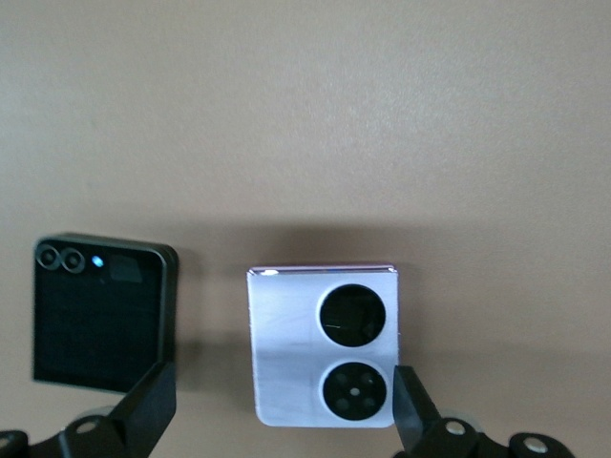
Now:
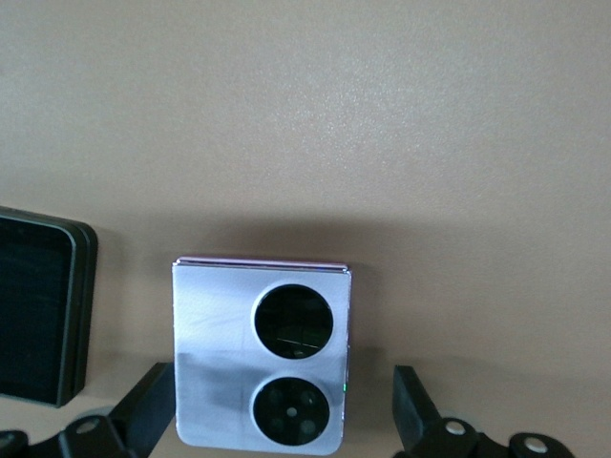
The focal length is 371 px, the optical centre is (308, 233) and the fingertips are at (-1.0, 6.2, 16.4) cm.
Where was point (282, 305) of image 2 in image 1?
[342, 302]
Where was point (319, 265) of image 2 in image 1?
[370, 267]
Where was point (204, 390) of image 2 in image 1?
[279, 378]
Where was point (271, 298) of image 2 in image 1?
[332, 297]
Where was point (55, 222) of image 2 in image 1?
[147, 246]
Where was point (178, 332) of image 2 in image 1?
[254, 330]
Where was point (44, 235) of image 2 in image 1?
[138, 257]
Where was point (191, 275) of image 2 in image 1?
[263, 282]
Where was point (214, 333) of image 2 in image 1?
[285, 329]
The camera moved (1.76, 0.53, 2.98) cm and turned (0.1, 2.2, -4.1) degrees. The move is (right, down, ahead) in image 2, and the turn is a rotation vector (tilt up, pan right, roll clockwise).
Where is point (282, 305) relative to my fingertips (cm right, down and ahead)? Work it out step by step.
Same point in image 1: (342, 302)
Lens distortion: small
Corrected for the turn = (342, 302) rotated by (-0.1, -2.2, 4.1) degrees = (323, 304)
Disparity in x = 323 − 282 = 41 px
Pixels from centre = 323 − 308 = 15 px
Depth = (focal length × move right − pixels from centre × move ahead) ÷ disparity = (371 × 1.76 − 15 × 2.98) ÷ 41 = (652.96 − 44.7) ÷ 41 = 608.26 ÷ 41 = 14.8 cm
Right of the camera = (x − centre x) × depth ÷ focal length = (282 − 308) × 14.8 ÷ 371 = -1.0 cm
Down from the camera = (y − centre y) × depth ÷ focal length = (305 − 233) × 14.8 ÷ 371 = 2.9 cm
From the fingertips = (right, down, depth) − fingertips = (-1.0, 2.9, 14.8) − (-1.0, 6.2, 16.4) = (0.0, -3.3, -1.6) cm
Between the fingers? no
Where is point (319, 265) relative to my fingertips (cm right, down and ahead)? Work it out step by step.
Same point in image 1: (370, 267)
Lens distortion: small
Corrected for the turn = (370, 267) rotated by (-0.1, -2.2, 4.1) degrees = (353, 271)
Disparity in x = 353 − 319 = 34 px
Pixels from centre = 353 − 308 = 45 px
Depth = (focal length × move right − pixels from centre × move ahead) ÷ disparity = (371 × 1.76 − 45 × 2.98) ÷ 34 = (652.96 − 134.1) ÷ 34 = 518.86 ÷ 34 = 15.3 cm
Right of the camera = (x − centre x) × depth ÷ focal length = (319 − 308) × 15.3 ÷ 371 = 0.5 cm
Down from the camera = (y − centre y) × depth ÷ focal length = (265 − 233) × 15.3 ÷ 371 = 1.3 cm
From the fingertips = (right, down, depth) − fingertips = (0.5, 1.3, 15.3) − (-1.0, 6.2, 16.4) = (1.5, -4.9, -1.1) cm
Between the fingers? no
